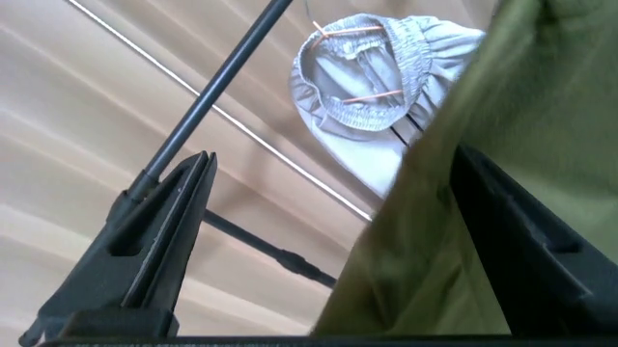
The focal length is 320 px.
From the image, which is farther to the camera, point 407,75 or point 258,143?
point 258,143

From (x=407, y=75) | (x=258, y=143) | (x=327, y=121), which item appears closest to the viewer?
(x=407, y=75)

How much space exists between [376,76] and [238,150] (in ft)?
1.188

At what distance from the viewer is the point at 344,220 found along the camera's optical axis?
2.848 feet

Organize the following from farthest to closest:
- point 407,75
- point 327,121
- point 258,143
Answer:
point 258,143 > point 327,121 > point 407,75

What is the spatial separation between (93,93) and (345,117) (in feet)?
1.421

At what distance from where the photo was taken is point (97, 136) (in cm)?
56.0

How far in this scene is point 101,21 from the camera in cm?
50.5

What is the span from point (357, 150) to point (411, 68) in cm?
16.8

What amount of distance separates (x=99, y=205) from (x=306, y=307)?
63.7cm

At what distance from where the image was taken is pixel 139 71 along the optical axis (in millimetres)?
548

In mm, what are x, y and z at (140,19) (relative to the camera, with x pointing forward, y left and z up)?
(528, 280, 258)

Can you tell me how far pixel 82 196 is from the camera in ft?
1.904

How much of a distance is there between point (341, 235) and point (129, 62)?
648 mm

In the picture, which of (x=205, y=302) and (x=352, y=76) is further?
(x=205, y=302)

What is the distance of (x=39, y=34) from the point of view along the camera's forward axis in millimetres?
477

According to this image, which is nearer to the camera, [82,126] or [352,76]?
[352,76]

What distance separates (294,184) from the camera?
749 millimetres

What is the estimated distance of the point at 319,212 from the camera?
0.819 metres

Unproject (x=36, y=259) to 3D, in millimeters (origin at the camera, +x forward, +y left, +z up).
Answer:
(591, 513, -167)

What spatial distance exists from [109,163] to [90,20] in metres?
0.240

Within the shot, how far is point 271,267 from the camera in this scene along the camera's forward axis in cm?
81.7

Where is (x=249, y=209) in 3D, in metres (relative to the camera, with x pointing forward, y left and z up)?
(0.742, 0.133, -0.088)
